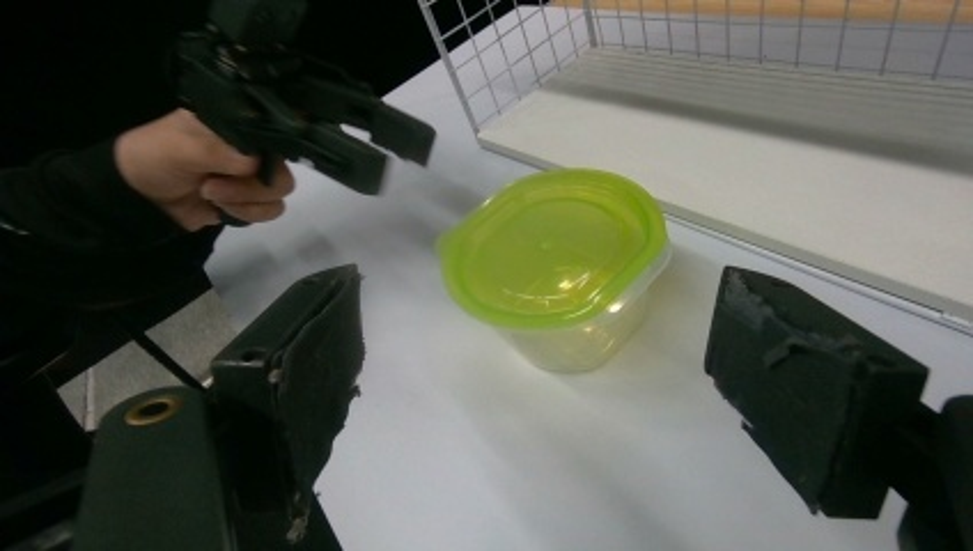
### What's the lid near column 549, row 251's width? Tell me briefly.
Somewhere near 3.9 inches.

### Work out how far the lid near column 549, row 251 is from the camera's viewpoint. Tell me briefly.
Close to 9.3 inches.

